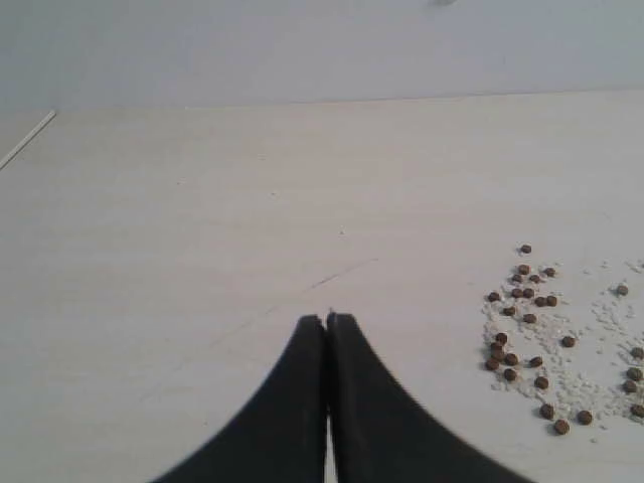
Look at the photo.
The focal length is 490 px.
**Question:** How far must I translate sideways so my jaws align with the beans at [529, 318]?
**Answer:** 14.3cm right

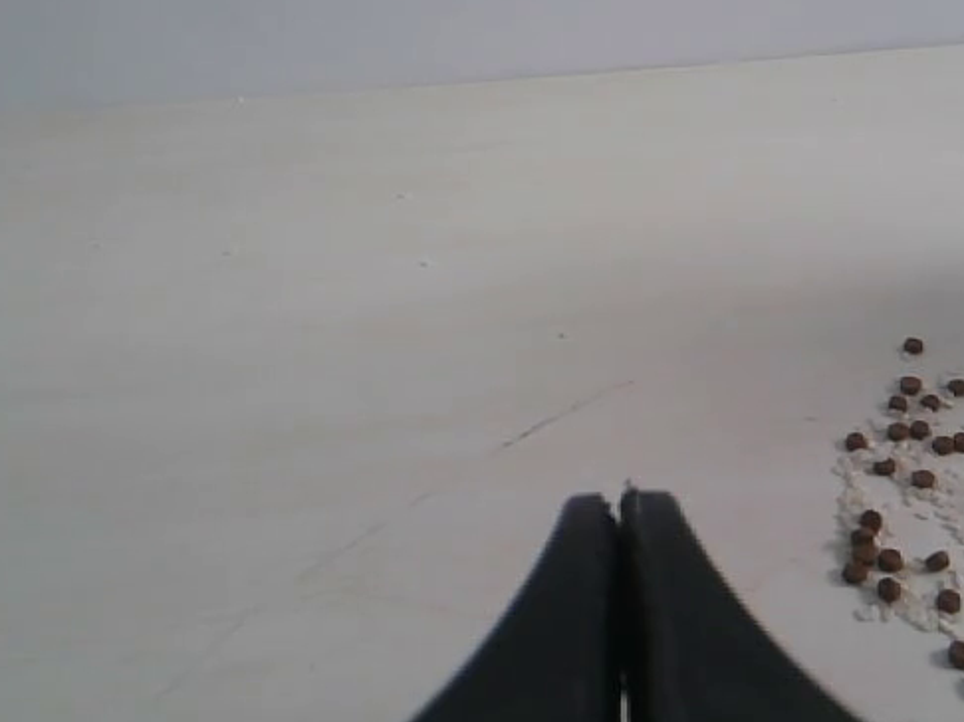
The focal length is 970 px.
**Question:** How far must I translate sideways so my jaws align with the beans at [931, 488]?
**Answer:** 11.4cm right

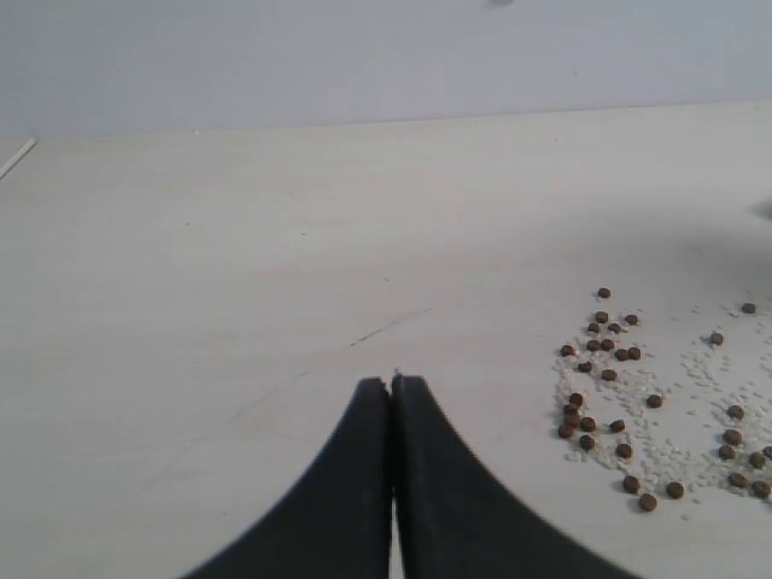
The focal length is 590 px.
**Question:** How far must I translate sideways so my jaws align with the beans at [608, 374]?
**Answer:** 13.0cm right

